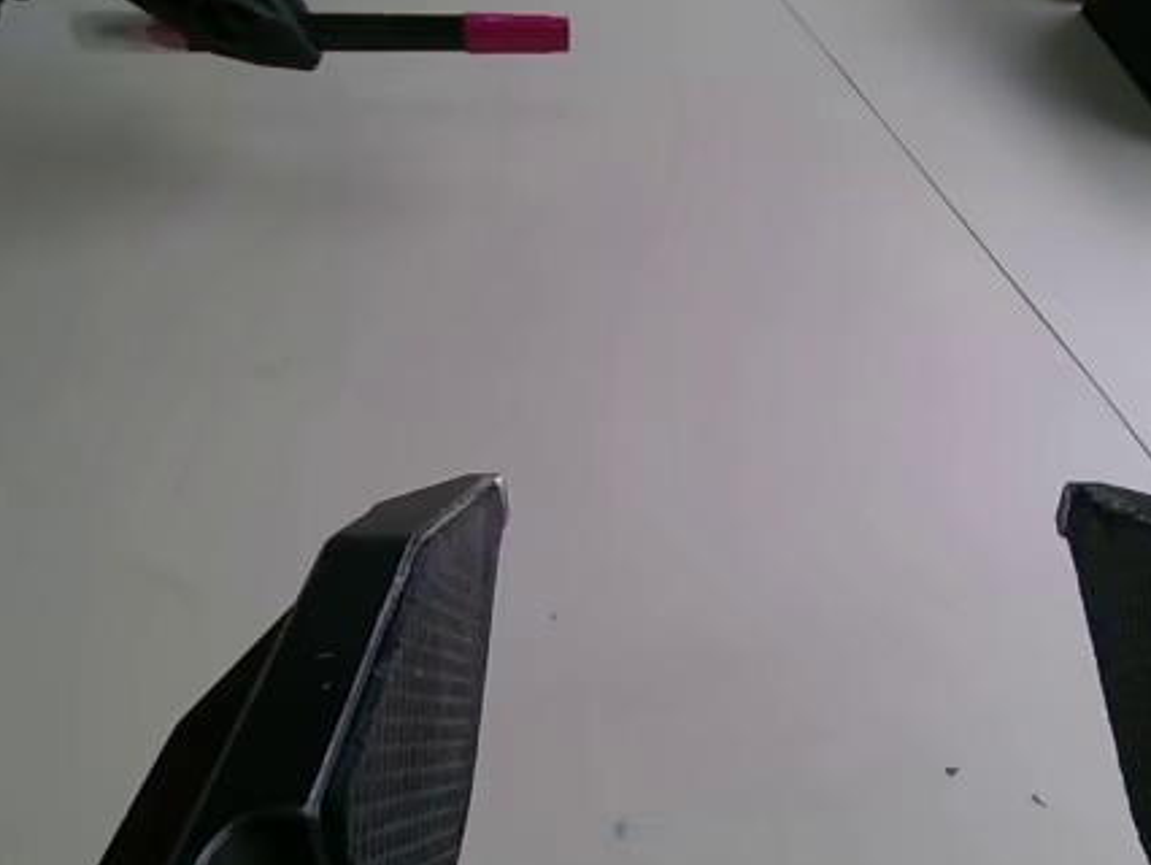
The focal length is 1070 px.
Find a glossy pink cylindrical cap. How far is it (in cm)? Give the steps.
Location: (490, 33)
Endpoints: (466, 33), (568, 33)
Size in pixels = 568 - 466 = 102 px
True size: about 3.2 cm
Depth = focal length * true size / size in pixels = 1070 * 3.2 / 102 = 33.6 cm
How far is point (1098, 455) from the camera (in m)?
0.305
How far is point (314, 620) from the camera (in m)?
0.070
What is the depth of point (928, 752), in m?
0.234
